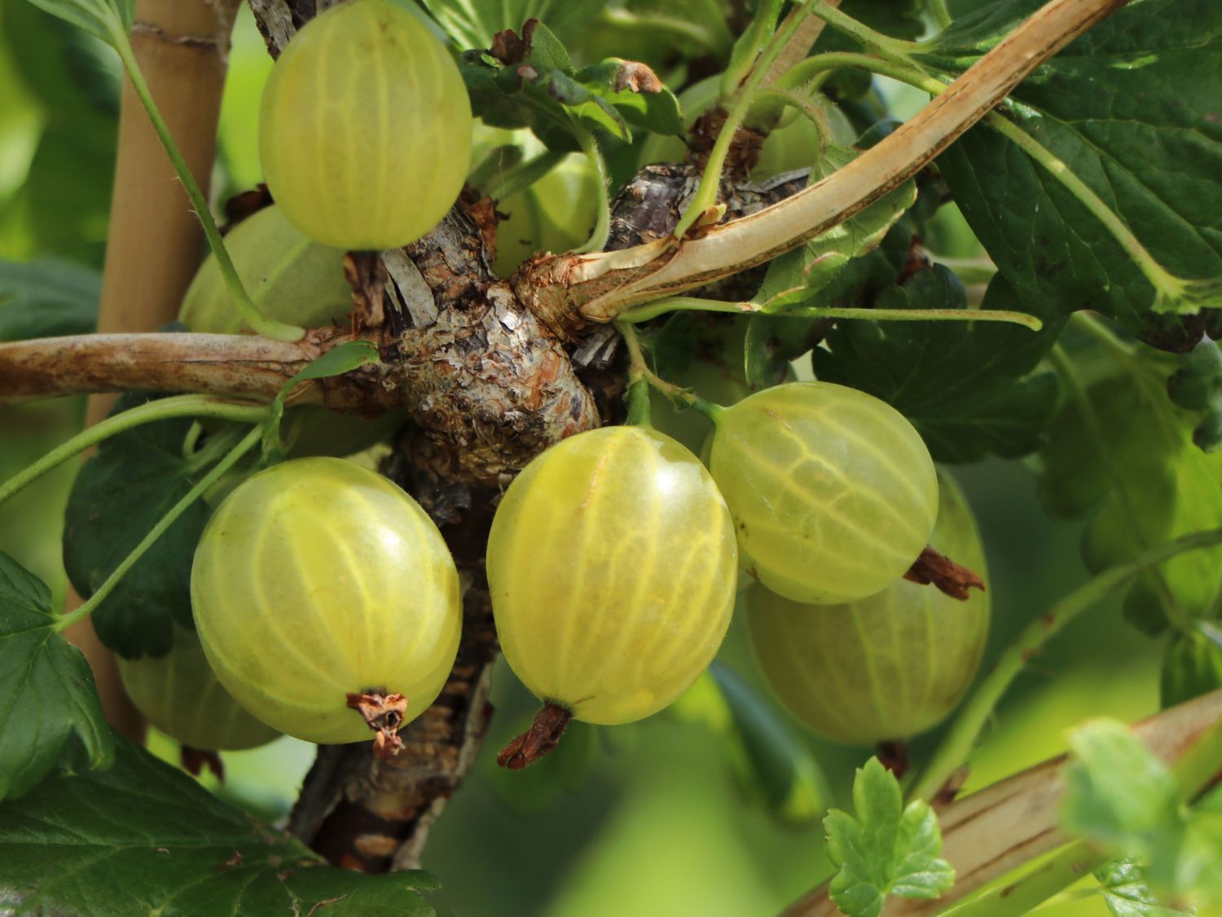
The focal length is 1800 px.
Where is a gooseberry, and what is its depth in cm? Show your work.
Location: (613, 574)
Edge pixels: (598, 723), (625, 427)
Span in the image = sqrt((625 - 598)^2 + (723 - 427)^2) = 297 px
Actual span ≈ 2.1 cm
Distance from the camera = focal length * actual span / span in the image = 1800 * 2.1 / 297 = 12.7 cm
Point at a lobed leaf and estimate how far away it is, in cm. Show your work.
Location: (122, 526)
Edge pixels: (132, 655), (137, 394)
Span in the image = sqrt((137 - 132)^2 + (655 - 394)^2) = 261 px
Actual span ≈ 2.2 cm
Distance from the camera = focal length * actual span / span in the image = 1800 * 2.2 / 261 = 15.2 cm
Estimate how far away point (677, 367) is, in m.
0.155
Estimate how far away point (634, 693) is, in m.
0.129
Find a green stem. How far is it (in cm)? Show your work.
Location: (819, 310)
Edge pixels: (621, 315), (1043, 325)
Span in the image = sqrt((1043 - 621)^2 + (325 - 315)^2) = 422 px
Actual span ≈ 3.2 cm
Distance from the camera = focal length * actual span / span in the image = 1800 * 3.2 / 422 = 13.6 cm
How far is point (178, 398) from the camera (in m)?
0.143
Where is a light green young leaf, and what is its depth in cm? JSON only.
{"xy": [1118, 789], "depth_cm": 10.4}
